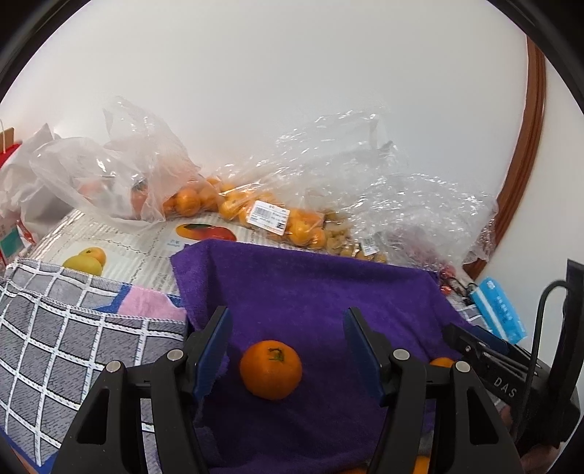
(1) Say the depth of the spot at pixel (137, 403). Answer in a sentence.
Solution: The photo places the spot at pixel (137, 403) at a depth of 2.2 inches.
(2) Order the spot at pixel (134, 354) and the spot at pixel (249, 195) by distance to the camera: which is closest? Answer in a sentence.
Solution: Between the spot at pixel (249, 195) and the spot at pixel (134, 354), the nearer to the camera turns out to be the spot at pixel (134, 354).
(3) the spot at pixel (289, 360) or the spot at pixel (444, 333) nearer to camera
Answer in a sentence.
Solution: Of the spot at pixel (289, 360) and the spot at pixel (444, 333), the camera is closer to the spot at pixel (289, 360).
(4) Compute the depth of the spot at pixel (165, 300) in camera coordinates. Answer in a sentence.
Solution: From the viewpoint of this photo, the spot at pixel (165, 300) is 7.1 inches away.
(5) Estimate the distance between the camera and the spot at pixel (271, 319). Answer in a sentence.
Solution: Along the camera's viewing axis, the spot at pixel (271, 319) is 7.9 inches out.
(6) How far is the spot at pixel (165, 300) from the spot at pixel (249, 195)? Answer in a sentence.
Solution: The vector from the spot at pixel (165, 300) to the spot at pixel (249, 195) has a length of 7.7 inches.
